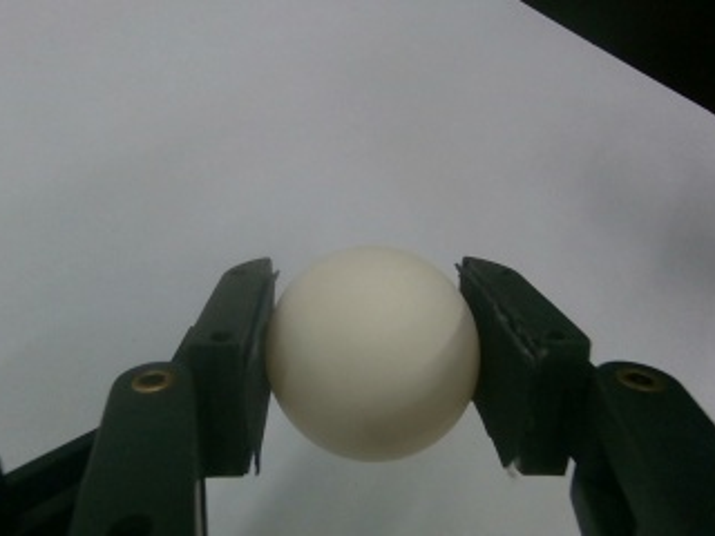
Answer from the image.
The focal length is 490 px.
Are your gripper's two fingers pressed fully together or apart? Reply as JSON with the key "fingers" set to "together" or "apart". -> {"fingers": "apart"}
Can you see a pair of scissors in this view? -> No, no scissors are visible.
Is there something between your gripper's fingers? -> Yes, there is.
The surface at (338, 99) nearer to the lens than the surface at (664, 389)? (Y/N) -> N
